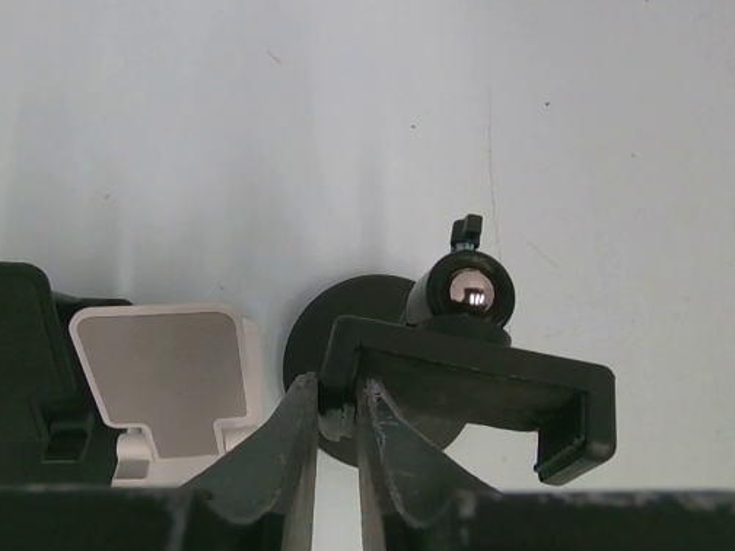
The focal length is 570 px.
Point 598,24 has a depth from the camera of 42.6 centimetres.
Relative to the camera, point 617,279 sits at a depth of 36.8 centimetres.
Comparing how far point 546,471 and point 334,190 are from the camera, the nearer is point 546,471.
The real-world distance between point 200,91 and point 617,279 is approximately 29.6 centimetres.
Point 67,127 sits 35.8 centimetres from the camera.
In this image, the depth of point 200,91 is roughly 37.6 centimetres.
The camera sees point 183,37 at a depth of 38.6 centimetres.
